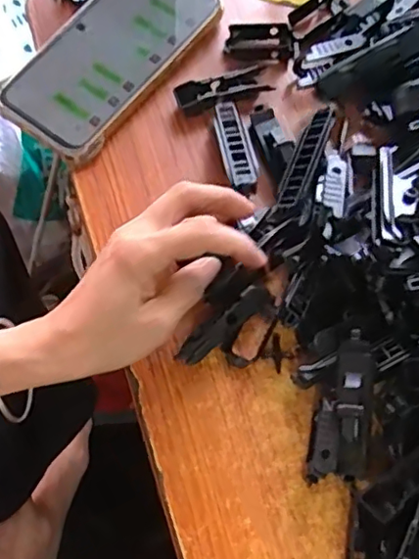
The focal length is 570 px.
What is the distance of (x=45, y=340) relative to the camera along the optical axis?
0.299 meters

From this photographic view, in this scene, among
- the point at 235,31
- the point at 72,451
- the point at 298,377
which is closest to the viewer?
the point at 298,377

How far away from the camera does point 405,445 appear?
1.028 ft

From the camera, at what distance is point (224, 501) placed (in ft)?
1.009

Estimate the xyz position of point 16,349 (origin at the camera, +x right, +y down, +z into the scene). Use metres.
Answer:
(-0.106, 0.039, 0.300)

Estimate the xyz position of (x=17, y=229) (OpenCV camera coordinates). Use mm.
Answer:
(-204, -49, 597)

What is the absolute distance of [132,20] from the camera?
44.5 cm

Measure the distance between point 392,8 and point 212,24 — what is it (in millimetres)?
123

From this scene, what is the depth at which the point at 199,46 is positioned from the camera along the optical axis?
0.450 metres

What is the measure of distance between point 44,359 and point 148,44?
25.1cm

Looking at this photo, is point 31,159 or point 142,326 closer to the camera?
point 142,326

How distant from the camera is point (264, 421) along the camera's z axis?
0.332 metres

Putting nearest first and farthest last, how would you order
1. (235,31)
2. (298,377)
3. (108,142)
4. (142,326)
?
(142,326), (298,377), (108,142), (235,31)

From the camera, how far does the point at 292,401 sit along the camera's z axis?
34.0cm

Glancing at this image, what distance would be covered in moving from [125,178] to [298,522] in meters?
0.248

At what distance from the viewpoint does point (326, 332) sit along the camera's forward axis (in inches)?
13.27

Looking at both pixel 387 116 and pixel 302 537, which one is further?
pixel 387 116

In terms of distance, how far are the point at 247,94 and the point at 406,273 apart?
189mm

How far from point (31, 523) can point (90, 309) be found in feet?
0.948

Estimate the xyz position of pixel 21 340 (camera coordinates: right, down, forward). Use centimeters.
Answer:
(-10.5, 3.4, 30.4)

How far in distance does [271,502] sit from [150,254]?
0.508 ft

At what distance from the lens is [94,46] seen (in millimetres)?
437
